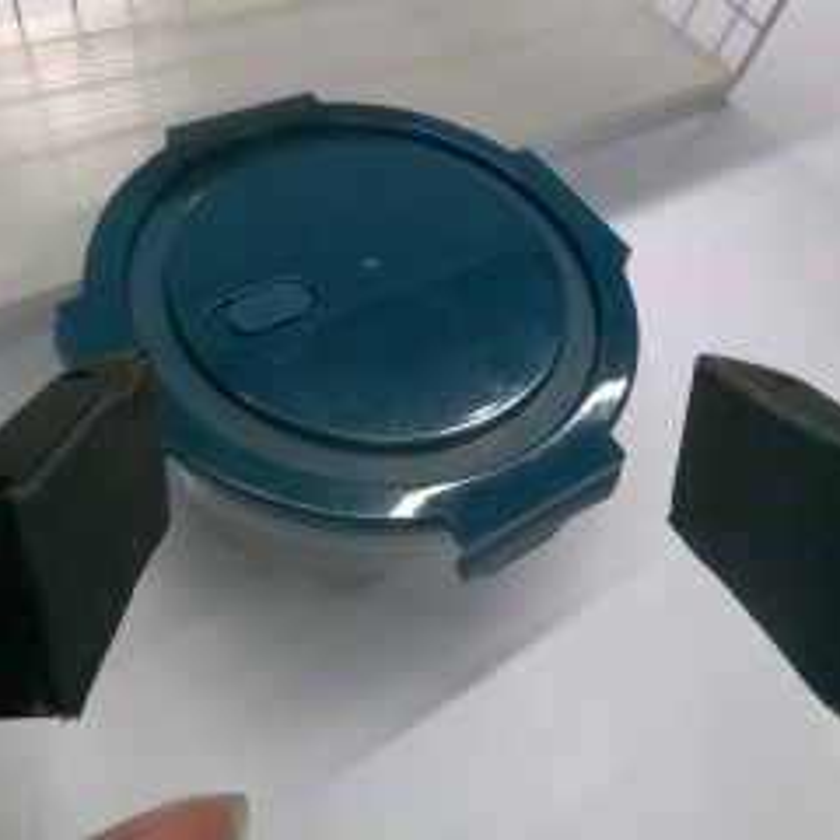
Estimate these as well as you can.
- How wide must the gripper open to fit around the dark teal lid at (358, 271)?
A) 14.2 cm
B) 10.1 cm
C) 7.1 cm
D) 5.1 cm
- A
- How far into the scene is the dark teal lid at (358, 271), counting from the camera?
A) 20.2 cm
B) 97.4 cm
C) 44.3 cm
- A
